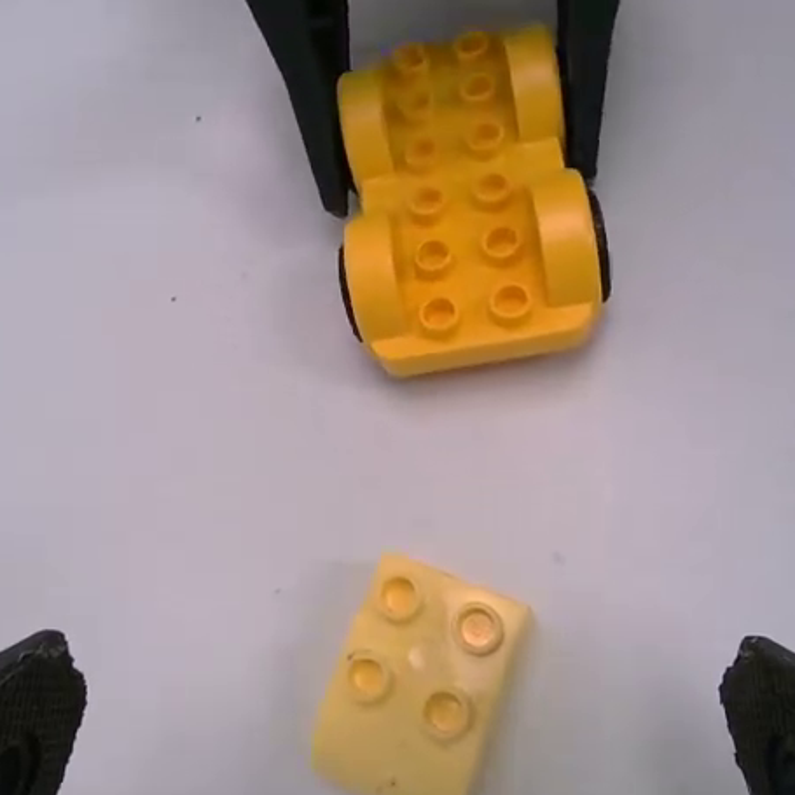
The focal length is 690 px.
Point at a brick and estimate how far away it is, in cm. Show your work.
Position in the image: (421, 696)
Edge pixels: (336, 665), (494, 724)
Apparent size = √((494 - 336)² + (724 - 665)²) = 169 px
Actual size ≈ 3.2 cm
Depth = focal length × actual size / apparent size = 690 × 3.2 / 169 = 13.1 cm
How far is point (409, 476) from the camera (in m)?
0.17
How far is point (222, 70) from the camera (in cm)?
23.8
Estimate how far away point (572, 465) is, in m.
0.16
